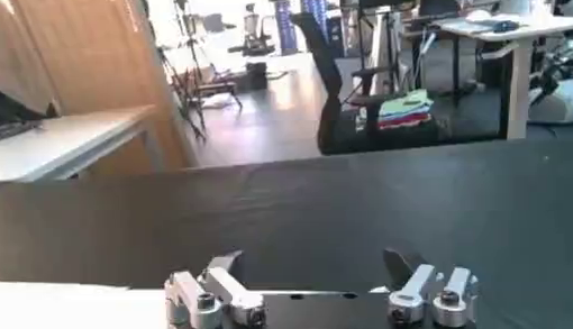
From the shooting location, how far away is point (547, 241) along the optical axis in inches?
13.09

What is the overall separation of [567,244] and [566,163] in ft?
0.57

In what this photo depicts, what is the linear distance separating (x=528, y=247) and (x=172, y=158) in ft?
4.09

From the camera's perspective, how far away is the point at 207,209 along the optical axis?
519 millimetres

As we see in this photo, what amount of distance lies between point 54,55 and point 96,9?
271mm

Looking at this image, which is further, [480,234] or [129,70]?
[129,70]

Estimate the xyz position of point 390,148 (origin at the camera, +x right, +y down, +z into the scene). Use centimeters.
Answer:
(45.3, -6.8, 158.5)

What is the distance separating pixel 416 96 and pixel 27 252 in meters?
1.40

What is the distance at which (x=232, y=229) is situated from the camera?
1.501ft

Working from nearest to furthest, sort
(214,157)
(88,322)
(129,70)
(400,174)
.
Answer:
(88,322) < (400,174) < (129,70) < (214,157)

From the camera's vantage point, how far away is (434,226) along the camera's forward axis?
38.8 cm

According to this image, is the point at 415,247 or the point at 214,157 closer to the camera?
the point at 415,247

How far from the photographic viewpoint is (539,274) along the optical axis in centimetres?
30.0

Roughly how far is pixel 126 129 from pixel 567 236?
1.21 meters

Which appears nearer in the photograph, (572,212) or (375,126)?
(572,212)

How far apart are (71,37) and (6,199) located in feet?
3.13

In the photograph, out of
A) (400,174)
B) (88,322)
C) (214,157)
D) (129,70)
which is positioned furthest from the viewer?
(214,157)

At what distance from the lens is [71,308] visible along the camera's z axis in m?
0.37

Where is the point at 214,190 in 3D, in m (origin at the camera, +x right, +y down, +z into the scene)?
(-0.111, 0.040, 0.570)

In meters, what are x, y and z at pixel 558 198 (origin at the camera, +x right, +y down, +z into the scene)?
(0.300, 0.037, 0.389)

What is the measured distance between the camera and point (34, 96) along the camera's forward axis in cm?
154.9

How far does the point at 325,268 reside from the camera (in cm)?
35.9

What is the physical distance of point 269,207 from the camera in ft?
1.61
